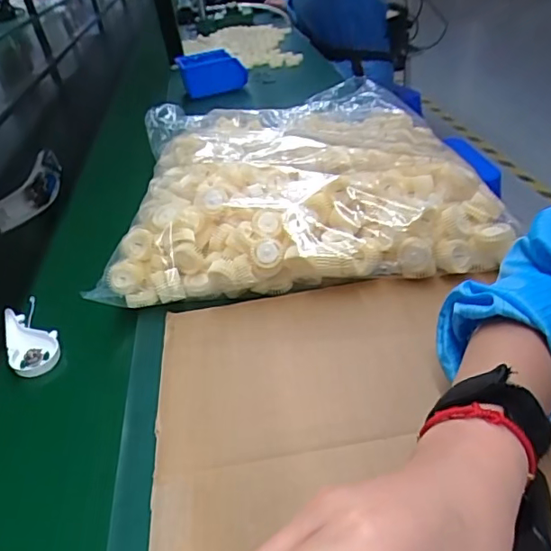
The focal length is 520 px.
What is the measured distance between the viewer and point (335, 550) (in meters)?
0.174

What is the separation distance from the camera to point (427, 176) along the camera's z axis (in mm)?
549

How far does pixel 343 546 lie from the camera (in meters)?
0.174

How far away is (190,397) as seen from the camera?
0.420 metres

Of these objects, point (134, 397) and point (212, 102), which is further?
point (212, 102)

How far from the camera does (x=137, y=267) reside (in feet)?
1.752

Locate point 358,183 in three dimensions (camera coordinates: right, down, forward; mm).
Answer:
(82, -91, 517)

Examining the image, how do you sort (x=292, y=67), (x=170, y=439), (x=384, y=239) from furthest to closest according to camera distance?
(x=292, y=67)
(x=384, y=239)
(x=170, y=439)

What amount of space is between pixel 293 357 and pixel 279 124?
381 millimetres

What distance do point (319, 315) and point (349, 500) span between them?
30.1cm

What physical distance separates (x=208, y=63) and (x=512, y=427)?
96.0 cm

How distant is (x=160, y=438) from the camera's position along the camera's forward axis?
1.269 ft

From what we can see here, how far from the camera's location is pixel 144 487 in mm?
367

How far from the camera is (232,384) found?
42.6 cm

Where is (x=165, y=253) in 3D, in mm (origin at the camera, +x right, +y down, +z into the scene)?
(-112, -22, 530)

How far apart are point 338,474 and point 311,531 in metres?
0.175

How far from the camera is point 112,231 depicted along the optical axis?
32.56 inches

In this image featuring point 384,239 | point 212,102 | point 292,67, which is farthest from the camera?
point 292,67

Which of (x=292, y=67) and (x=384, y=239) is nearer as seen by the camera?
(x=384, y=239)

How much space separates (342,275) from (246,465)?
8.20 inches

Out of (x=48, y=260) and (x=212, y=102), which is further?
(x=212, y=102)

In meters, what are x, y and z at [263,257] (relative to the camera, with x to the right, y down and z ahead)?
(-0.011, -0.017, 0.493)

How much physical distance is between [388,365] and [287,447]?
0.352 feet
